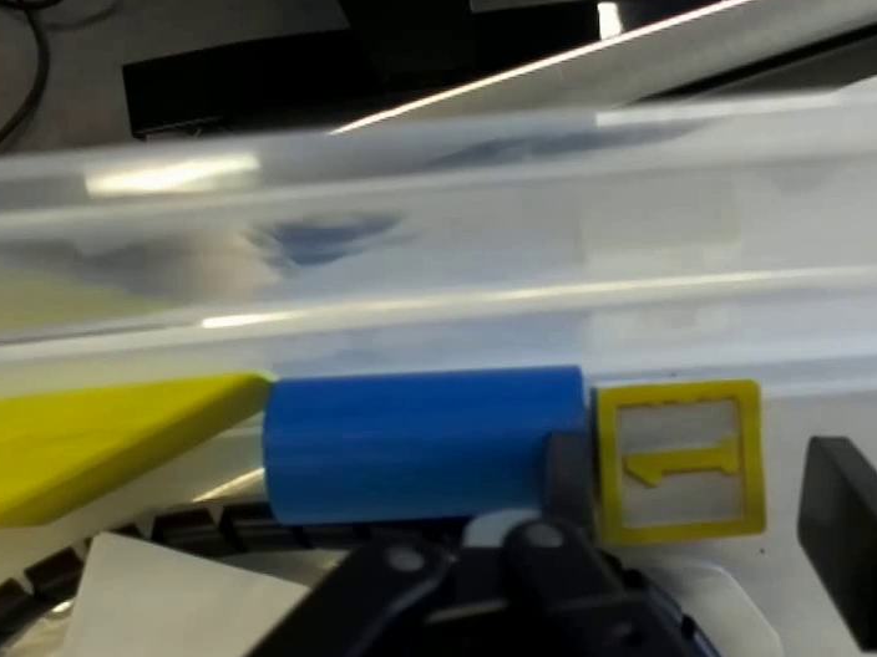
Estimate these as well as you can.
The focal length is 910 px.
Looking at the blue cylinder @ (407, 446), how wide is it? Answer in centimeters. 2.7 centimeters.
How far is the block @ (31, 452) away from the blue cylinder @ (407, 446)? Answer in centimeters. 6.8 centimeters.
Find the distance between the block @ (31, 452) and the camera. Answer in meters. 0.166 meters.
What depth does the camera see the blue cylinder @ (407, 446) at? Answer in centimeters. 16.8 centimeters.
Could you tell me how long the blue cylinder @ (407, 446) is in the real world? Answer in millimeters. 51 millimeters.
